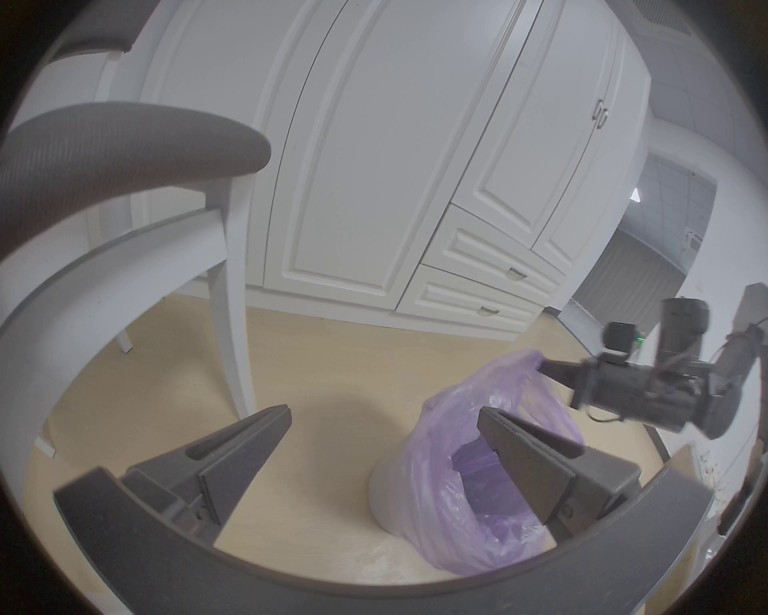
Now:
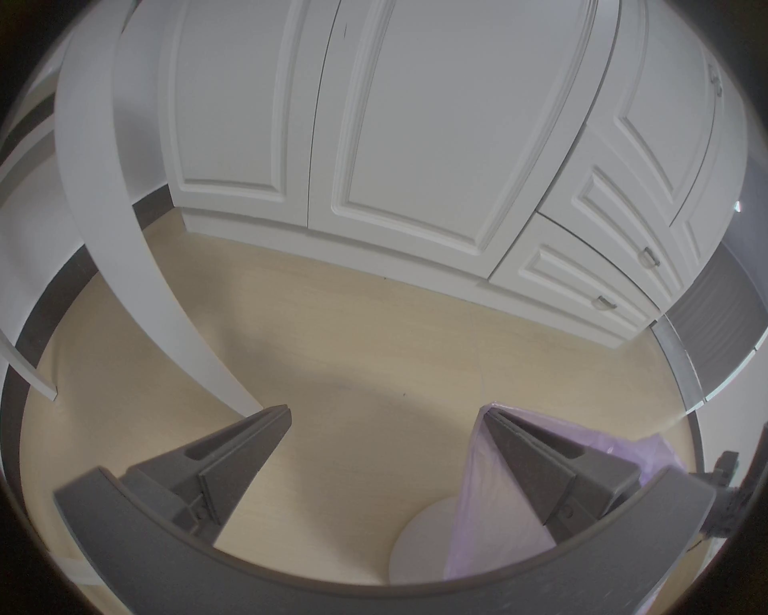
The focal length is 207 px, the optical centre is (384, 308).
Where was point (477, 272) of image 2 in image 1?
[386, 306]
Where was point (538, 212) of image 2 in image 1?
[421, 263]
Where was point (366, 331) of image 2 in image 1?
[316, 358]
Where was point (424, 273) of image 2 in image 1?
[350, 311]
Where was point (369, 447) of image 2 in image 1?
[335, 430]
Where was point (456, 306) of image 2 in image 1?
[376, 332]
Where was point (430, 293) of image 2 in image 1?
[356, 325]
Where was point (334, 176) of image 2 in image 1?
[283, 252]
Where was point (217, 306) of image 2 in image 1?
[200, 354]
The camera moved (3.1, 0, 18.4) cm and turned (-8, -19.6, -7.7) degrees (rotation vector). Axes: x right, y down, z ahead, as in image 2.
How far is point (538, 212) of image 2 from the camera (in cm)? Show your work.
Same point in image 1: (421, 263)
Lens distortion: too large to triangulate
Depth by eye ≈ 30.4 cm
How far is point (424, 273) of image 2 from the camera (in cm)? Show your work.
Same point in image 1: (350, 311)
Lens distortion: small
Without the rotation = (350, 311) rotated by (8, 19.6, 7.7) degrees = (423, 282)
Shift in y = 282 − 273 = 9 px, too small to triangulate
Depth by eye ≈ 45.9 cm
